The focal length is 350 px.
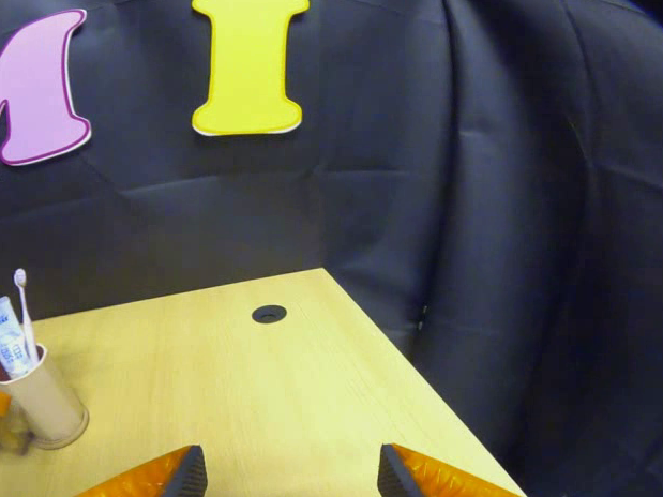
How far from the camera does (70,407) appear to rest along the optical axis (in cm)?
25.3

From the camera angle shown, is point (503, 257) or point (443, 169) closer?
point (503, 257)

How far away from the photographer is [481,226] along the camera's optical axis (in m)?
0.567

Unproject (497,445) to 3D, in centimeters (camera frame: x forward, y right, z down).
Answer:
(56.4, 37.8, 44.7)

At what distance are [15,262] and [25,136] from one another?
255mm

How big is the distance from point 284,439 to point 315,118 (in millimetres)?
512

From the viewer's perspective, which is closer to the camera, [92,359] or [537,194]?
[92,359]

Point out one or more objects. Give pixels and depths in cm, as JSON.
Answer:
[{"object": "cup", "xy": [50, 406], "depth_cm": 22.8}]

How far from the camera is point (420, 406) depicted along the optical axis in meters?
0.304

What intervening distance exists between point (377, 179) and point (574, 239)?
1.188 ft

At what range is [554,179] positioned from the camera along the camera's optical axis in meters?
0.466

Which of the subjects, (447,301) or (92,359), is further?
(447,301)

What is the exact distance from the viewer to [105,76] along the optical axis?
1.199ft

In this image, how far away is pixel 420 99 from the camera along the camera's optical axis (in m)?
0.562

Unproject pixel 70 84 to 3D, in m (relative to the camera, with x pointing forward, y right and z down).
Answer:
(0.341, -0.358, -0.302)

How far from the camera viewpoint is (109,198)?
45.6cm

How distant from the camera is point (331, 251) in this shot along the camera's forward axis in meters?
0.659

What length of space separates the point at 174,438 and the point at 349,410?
0.177 meters
